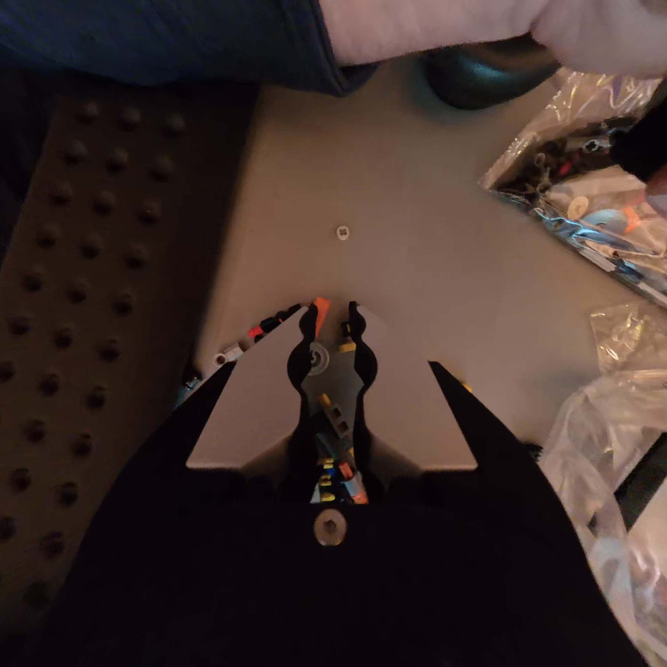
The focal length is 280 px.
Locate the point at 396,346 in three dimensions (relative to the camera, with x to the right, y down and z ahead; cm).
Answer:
(2.3, 0.5, 10.1)

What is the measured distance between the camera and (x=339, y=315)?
165 mm

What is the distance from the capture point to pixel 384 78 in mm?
174

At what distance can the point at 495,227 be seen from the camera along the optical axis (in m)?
0.174

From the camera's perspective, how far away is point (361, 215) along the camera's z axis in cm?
16.9

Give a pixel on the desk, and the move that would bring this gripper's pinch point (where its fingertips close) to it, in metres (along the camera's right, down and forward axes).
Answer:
(415, 288), offset (0.049, -0.012, 0.016)

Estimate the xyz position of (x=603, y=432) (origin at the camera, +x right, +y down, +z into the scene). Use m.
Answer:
(0.161, 0.059, 0.167)

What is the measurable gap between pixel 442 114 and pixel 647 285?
0.164m

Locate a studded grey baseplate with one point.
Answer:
(90, 288)

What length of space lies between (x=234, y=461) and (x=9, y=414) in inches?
5.58

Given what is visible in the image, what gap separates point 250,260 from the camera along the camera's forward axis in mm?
163

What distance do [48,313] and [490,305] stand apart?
0.234m

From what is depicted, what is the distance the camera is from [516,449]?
67 mm

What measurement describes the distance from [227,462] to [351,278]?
12.5 centimetres

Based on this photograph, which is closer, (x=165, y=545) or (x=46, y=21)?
(x=165, y=545)

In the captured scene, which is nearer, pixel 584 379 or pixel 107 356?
pixel 107 356

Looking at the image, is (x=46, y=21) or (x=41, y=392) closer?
(x=46, y=21)

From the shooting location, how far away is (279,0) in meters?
0.074

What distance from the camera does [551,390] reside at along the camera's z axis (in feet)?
0.558
